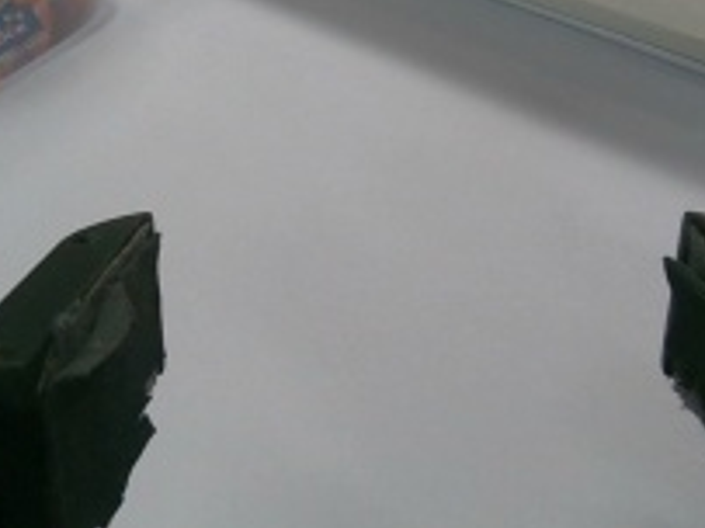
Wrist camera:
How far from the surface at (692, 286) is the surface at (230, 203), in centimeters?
19.7 centimeters

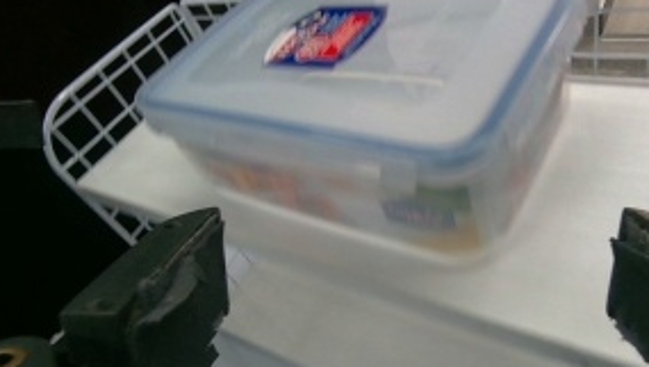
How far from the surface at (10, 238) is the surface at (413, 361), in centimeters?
110.5 centimeters

